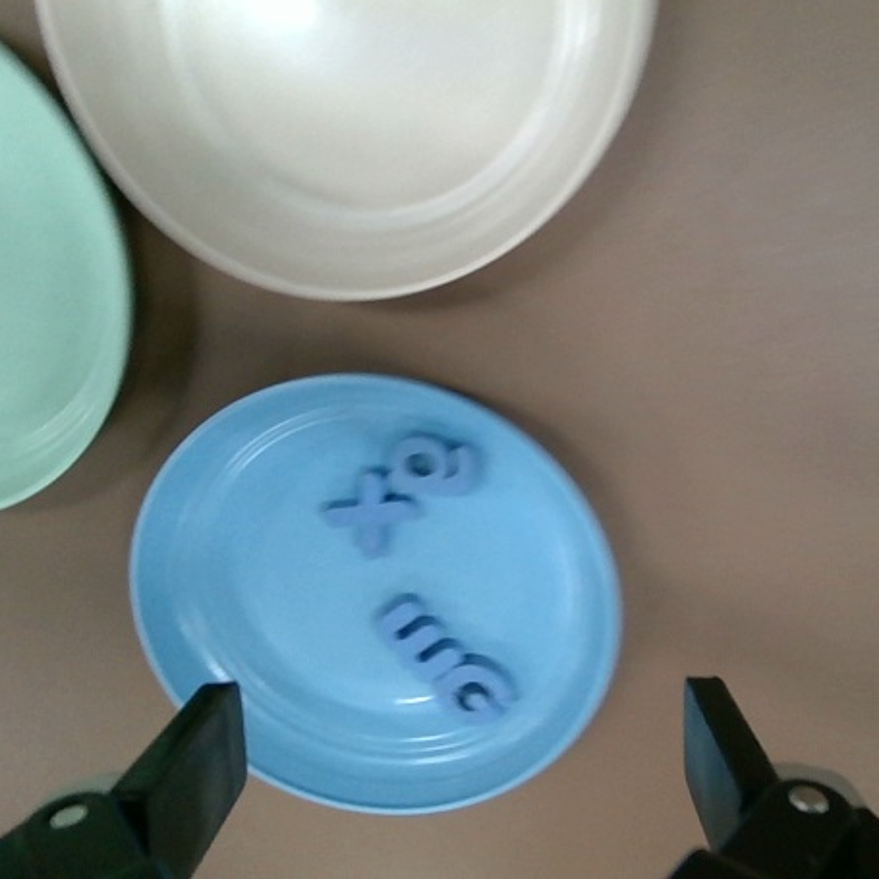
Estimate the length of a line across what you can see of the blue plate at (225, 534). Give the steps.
Physical size ≈ 19.5 cm
Opposite edges: (194, 431), (561, 754)
Size in pixels = √((561 - 194)² + (754 - 431)²) = 489 px
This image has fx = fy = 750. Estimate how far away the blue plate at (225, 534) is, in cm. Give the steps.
Depth = focal length · physical size / size in pixels = 750 · 19.5 / 489 = 29.9 cm
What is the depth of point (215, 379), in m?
0.298
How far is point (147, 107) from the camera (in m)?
0.256
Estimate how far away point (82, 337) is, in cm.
28.3
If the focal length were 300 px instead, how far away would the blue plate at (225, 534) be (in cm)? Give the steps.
Depth = focal length · physical size / size in pixels = 300 · 19.5 / 489 = 12.0 cm
